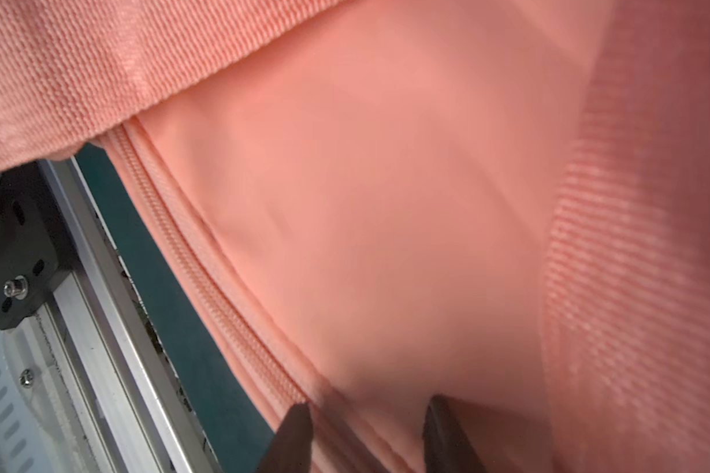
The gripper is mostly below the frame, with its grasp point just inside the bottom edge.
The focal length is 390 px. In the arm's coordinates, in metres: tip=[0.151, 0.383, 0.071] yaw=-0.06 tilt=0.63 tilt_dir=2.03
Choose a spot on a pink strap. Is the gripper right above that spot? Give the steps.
Pink strap: pixel (4, 74)
Spot straight below the gripper: (383, 425)
Gap right in the image ≈ -0.092 m
Gap up in the image ≈ 0.084 m
Image right, in the arm's axes = (cos(yaw), sin(yaw)) = (cos(-0.06), sin(-0.06)) = (0.998, -0.060)
Image up, in the arm's axes = (-sin(yaw), cos(yaw)) = (0.060, 0.998)
Move = gap right × image right + gap up × image up = -0.092 × (0.998, -0.060) + 0.084 × (0.060, 0.998) = (-0.087, 0.089) m
New position = tip + move = (0.151, 0.383) + (-0.087, 0.089) = (0.064, 0.472) m
Distance to move = √((-0.087)² + 0.089²) = 0.124 m
Lined up (within 0.02 m)? 0.124 ≥ 0.02, so no
